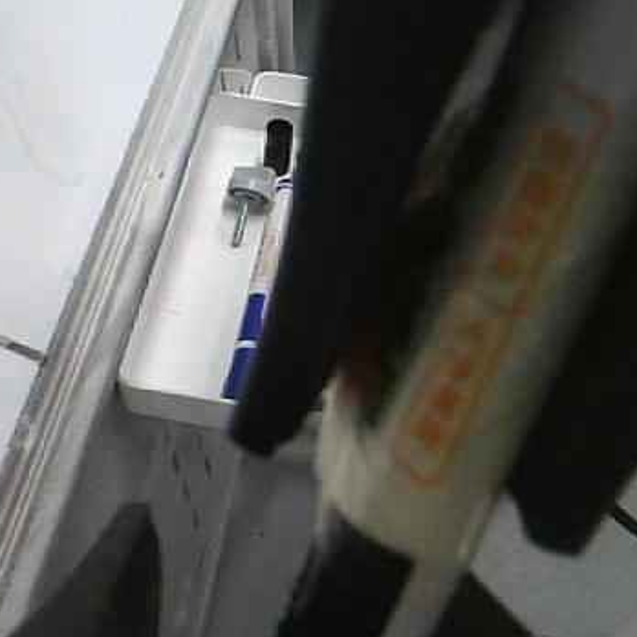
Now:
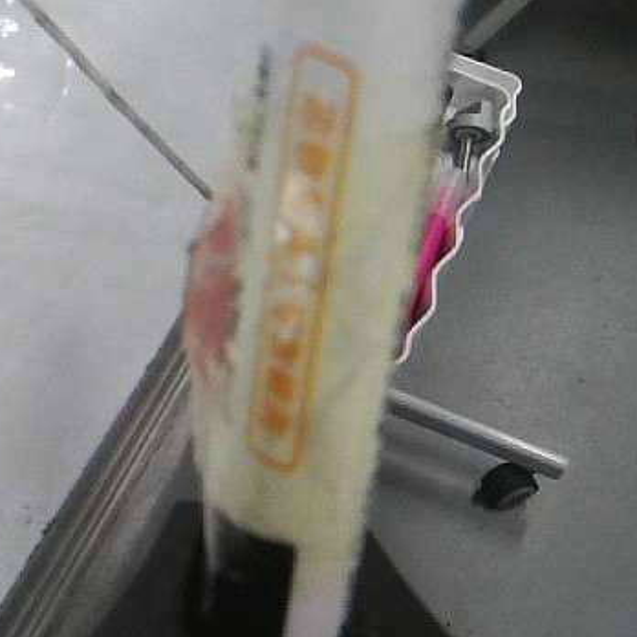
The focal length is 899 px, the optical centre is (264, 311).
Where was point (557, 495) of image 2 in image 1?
hidden
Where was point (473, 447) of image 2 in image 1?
hidden
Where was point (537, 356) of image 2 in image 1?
hidden
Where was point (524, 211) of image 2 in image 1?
hidden
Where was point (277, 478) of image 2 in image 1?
moved
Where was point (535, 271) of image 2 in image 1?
hidden
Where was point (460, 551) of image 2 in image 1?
hidden
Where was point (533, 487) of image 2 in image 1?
hidden
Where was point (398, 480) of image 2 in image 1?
hidden
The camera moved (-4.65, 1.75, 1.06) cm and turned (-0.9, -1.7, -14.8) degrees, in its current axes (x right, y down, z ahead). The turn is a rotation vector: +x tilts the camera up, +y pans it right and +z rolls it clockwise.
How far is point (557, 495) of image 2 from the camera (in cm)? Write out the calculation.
In image 1: hidden, so can't triangulate
Depth by eye ≈ 122.2 cm
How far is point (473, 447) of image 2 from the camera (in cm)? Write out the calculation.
In image 1: hidden, so can't triangulate
Depth by eye ≈ 124.2 cm
